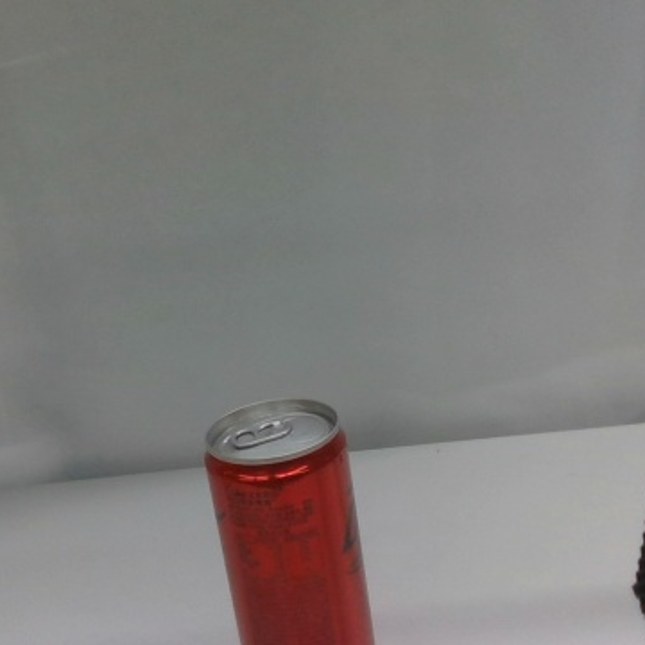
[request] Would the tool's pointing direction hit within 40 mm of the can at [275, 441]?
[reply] no
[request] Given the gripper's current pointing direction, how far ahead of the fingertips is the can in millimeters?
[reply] 169
